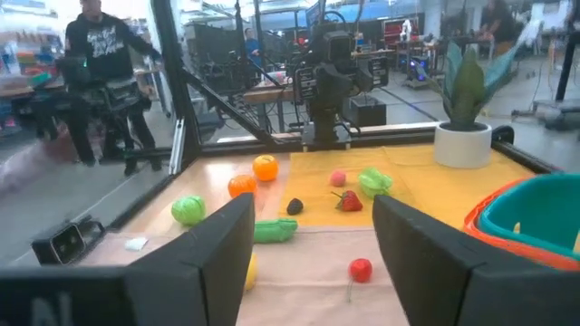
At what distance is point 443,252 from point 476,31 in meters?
4.854

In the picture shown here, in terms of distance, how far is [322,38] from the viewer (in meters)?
0.589

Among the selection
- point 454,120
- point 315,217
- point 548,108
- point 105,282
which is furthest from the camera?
point 548,108

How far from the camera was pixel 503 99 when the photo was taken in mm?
3629

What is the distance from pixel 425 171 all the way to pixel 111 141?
0.796 m

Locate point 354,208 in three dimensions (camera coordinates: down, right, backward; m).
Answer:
(0.071, 0.103, -0.460)

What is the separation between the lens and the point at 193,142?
0.785 metres

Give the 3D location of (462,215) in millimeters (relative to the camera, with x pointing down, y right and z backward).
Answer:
(76, 253, -425)

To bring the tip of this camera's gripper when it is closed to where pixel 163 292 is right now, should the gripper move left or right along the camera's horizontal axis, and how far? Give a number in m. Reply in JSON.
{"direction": "left", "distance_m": 0.030}

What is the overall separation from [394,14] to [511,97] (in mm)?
1773

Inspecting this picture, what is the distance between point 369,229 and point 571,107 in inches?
161.89

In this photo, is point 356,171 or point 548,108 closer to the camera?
point 356,171

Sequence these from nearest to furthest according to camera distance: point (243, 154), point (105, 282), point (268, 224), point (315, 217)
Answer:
point (105, 282) → point (268, 224) → point (315, 217) → point (243, 154)

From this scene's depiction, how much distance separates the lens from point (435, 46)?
386.7 centimetres

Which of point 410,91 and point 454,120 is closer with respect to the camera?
point 454,120

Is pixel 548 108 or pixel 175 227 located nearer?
pixel 175 227

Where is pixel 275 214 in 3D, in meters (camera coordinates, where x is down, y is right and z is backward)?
(0.084, -0.020, -0.484)

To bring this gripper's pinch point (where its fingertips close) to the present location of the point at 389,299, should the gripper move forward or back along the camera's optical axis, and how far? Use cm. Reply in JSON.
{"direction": "forward", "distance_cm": 19.1}

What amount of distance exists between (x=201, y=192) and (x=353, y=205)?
30.5 cm

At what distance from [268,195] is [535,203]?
384 mm

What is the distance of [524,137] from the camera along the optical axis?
3.005 m

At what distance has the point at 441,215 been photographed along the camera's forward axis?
1.411 feet

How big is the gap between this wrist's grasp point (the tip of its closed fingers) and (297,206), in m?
0.370

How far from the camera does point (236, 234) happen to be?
8.2 cm

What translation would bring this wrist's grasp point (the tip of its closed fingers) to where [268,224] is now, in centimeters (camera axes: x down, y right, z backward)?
(6.6, -3.7, -29.7)

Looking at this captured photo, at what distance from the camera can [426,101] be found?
3614 millimetres

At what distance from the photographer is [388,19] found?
12.209ft
